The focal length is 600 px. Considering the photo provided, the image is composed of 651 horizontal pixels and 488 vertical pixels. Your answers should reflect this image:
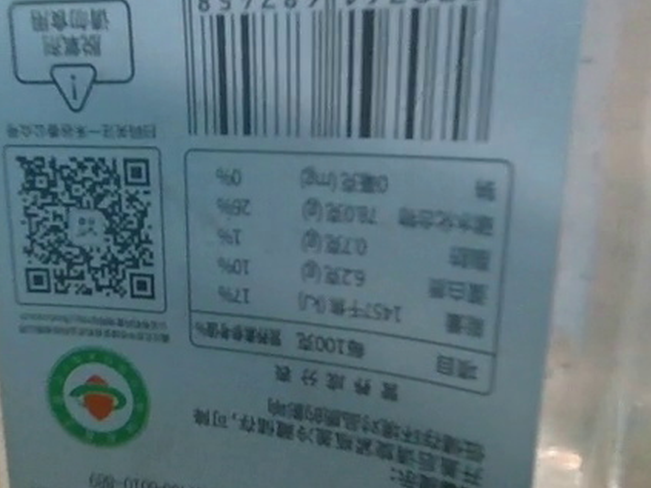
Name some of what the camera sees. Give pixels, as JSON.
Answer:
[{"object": "pale printed label", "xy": [283, 259]}]

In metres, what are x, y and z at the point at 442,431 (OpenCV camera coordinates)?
(0.018, 0.028, 0.092)

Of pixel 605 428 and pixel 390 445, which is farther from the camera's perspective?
pixel 605 428

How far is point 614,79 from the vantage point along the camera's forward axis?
12.3 centimetres

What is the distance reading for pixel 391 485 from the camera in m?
0.091

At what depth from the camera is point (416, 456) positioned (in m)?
0.092

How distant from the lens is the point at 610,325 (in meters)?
0.132

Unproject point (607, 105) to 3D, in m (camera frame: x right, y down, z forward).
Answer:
(0.056, -0.028, 0.123)

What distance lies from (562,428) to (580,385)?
0.034ft

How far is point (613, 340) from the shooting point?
13.3 cm

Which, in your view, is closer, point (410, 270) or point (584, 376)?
point (410, 270)

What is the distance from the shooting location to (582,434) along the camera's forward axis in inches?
5.35

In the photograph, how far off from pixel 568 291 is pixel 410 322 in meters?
0.055

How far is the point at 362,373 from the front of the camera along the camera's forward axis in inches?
3.53

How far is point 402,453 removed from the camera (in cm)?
9.1

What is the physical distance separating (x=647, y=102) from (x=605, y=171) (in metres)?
0.016

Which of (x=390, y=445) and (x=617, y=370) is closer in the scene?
(x=390, y=445)

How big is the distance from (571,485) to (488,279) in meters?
0.075
